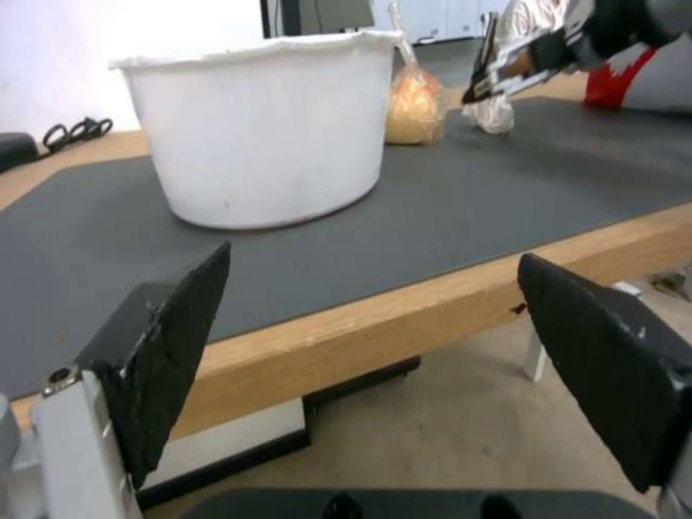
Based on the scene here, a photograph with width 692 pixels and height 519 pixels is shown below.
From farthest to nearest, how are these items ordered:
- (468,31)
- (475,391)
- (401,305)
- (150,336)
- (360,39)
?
(468,31)
(475,391)
(360,39)
(401,305)
(150,336)

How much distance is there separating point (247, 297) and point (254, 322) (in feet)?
0.063

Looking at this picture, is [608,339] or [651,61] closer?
[608,339]

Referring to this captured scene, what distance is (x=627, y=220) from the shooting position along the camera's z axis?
0.230 meters

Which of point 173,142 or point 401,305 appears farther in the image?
point 173,142

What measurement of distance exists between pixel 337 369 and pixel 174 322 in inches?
3.80

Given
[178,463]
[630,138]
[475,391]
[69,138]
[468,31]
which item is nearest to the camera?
[630,138]

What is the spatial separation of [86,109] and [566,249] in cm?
79.7

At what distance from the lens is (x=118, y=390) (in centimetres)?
7.1

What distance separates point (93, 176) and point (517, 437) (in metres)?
1.149

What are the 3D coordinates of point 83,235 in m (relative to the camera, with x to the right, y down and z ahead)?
(-0.198, -0.014, 0.262)

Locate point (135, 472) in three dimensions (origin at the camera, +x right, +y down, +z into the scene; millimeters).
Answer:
(-45, 34, 75)

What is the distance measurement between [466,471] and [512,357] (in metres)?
0.480

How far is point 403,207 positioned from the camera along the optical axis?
269mm

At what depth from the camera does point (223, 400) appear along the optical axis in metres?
0.161

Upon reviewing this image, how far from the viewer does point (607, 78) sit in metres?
0.513

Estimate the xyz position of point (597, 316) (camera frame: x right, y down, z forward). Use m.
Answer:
(0.062, 0.010, 0.085)

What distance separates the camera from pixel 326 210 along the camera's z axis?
0.841ft

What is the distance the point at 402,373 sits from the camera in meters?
1.283

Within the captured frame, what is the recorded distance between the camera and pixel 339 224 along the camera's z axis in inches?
9.81

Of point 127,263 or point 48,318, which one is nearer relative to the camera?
point 48,318

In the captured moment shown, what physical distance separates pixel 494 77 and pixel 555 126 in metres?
0.107

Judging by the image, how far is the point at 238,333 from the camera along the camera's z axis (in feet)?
0.546
